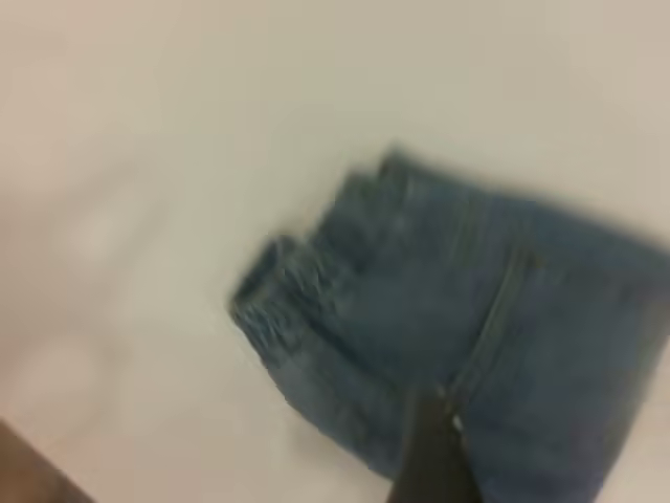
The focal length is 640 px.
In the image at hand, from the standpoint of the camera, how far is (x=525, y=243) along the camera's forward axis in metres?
0.457

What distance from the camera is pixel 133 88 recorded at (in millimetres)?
471

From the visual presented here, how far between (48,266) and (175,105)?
148 millimetres

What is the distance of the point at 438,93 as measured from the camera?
18.63 inches

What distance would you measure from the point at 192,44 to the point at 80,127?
0.102m

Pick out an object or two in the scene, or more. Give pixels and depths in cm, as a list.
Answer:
- pants (472, 314): 45.3 cm
- brown strip (26, 473): 44.7 cm

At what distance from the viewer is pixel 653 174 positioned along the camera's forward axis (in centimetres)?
46.9

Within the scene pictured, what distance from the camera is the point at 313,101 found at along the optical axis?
0.472 m

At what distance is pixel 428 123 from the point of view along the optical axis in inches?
18.56

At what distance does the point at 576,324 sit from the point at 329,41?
0.271m

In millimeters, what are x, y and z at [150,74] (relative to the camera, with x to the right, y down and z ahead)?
(-132, -135, 471)

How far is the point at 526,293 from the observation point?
1.480 ft

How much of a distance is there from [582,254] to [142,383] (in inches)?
12.81

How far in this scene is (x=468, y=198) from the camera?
46.4 cm

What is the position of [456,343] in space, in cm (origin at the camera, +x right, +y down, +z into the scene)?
(9.0, 6.0, 45.1)
